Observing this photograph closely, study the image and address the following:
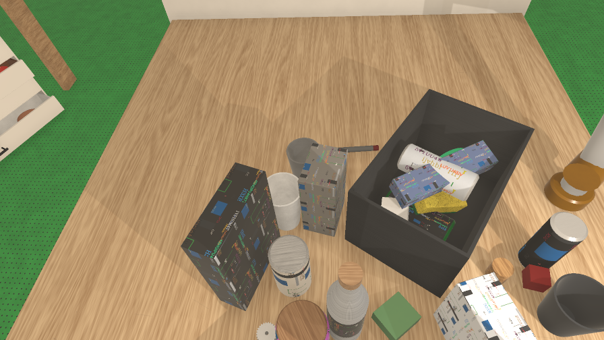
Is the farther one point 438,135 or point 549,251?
point 438,135

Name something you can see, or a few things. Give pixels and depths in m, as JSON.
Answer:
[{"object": "cup", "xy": [283, 195], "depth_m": 0.741}, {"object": "bottle", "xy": [347, 303], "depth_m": 0.479}, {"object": "can", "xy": [553, 240], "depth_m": 0.577}]

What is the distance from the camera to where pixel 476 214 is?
73.7 cm

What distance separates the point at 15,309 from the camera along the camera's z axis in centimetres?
132.8

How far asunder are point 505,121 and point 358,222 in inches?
12.95

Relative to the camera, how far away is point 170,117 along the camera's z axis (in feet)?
3.184

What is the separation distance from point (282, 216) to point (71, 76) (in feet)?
6.635

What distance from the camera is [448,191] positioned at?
637 mm

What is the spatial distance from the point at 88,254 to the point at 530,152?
38.63 inches

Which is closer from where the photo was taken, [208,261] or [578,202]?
[208,261]

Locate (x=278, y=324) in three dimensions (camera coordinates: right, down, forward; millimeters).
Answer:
(-34, 227, 534)

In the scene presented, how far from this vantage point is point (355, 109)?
0.946 m

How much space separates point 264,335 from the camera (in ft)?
1.988

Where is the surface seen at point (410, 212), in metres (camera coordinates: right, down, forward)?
(0.208, 0.080, 0.693)

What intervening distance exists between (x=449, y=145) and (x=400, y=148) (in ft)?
0.420

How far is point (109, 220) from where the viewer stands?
0.784 metres

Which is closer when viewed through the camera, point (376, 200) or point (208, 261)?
point (208, 261)

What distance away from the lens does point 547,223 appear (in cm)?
58.6
